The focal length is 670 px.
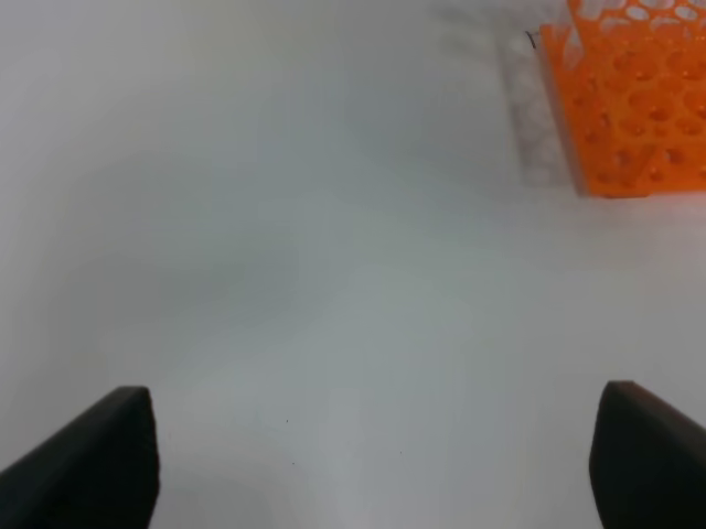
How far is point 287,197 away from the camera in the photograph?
43.3 cm

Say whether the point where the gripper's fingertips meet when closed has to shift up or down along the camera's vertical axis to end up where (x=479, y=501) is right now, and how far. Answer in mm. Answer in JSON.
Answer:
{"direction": "down", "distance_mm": 85}

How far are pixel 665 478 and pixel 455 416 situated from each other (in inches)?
10.28

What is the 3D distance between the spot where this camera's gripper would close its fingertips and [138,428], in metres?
0.042

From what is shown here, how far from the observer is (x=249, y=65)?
504 mm

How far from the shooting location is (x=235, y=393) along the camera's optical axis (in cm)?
35.3

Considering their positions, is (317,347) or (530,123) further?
(530,123)

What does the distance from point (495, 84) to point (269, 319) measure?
260 mm

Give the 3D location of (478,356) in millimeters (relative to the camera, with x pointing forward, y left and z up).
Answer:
(377, -67, -50)

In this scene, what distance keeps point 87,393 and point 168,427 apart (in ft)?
0.153

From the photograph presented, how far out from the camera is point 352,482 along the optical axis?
1.089 feet

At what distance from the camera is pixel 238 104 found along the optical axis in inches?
18.91

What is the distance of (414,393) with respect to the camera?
1.184ft

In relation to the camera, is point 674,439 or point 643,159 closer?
point 674,439

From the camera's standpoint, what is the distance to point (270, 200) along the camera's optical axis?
1.414ft

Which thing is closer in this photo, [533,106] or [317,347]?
[317,347]

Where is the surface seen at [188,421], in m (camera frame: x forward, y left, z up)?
(0.343, 0.087, -0.078)

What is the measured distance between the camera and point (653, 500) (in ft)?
0.336

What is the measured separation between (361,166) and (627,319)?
193 millimetres

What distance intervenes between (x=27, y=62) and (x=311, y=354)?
12.49 inches

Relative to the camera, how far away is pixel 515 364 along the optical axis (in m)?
0.376

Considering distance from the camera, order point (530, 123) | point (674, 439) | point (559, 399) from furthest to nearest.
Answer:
1. point (530, 123)
2. point (559, 399)
3. point (674, 439)

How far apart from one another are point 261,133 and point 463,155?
14.1 centimetres

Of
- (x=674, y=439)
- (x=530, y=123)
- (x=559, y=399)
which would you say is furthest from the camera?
(x=530, y=123)

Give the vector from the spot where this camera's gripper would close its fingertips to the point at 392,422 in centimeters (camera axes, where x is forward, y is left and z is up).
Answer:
(22.7, -1.4, -5.1)

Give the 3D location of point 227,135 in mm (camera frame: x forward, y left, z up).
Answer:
(462, 90, 92)

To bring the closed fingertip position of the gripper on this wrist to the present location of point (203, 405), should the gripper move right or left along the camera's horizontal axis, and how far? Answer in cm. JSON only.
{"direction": "left", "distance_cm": 8.4}
